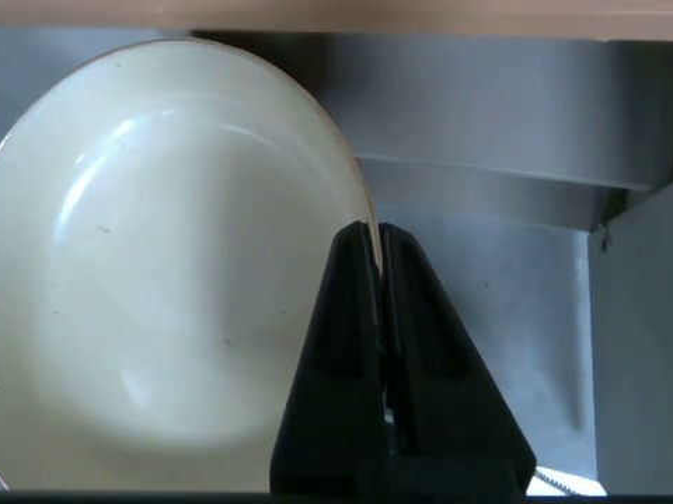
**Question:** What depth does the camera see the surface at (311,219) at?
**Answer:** It's about 14.3 cm away.

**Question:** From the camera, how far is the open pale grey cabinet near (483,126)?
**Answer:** I'd estimate 53.3 cm.

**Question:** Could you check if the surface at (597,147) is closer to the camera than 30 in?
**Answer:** yes

